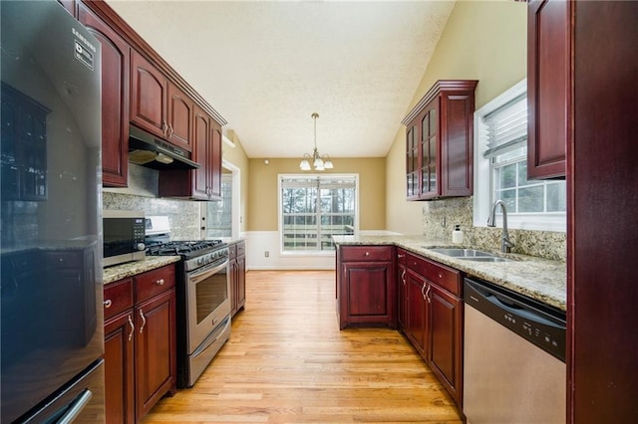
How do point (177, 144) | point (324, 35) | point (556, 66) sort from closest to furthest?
point (556, 66)
point (177, 144)
point (324, 35)

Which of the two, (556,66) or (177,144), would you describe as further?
(177,144)

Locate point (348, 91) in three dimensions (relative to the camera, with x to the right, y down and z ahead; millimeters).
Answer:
(417, -1717, 3762)

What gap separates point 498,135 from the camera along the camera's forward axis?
2.18m

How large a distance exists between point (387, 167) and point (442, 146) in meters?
3.09

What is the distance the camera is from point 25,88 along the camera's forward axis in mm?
604

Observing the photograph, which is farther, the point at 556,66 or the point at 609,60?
the point at 556,66

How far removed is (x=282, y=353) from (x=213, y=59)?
328cm

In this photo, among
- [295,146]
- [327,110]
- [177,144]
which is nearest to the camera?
[177,144]

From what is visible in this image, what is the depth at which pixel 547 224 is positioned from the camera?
1.70 m

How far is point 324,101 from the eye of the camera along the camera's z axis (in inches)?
156

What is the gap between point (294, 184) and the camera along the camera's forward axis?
5.76 m

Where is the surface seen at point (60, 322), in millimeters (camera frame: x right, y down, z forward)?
(-678, 291, 695)

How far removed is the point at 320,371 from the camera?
200 cm

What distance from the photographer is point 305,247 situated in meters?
5.87

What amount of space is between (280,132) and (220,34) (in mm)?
1982

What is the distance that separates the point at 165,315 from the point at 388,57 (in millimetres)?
3504

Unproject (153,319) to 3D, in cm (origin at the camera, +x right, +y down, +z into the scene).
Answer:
(-95, 62, 153)

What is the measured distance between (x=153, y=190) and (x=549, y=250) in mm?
3048

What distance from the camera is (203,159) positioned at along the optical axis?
105 inches

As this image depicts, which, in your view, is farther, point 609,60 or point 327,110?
point 327,110

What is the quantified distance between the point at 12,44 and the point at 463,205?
2.88 metres

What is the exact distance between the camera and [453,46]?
109 inches
